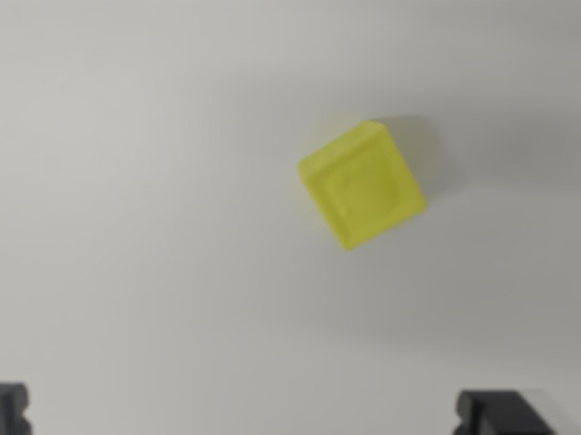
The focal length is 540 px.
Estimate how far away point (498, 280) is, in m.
0.381
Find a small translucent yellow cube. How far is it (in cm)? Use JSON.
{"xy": [363, 187], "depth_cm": 31.6}
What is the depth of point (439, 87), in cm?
34.5
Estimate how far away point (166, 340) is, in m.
0.405
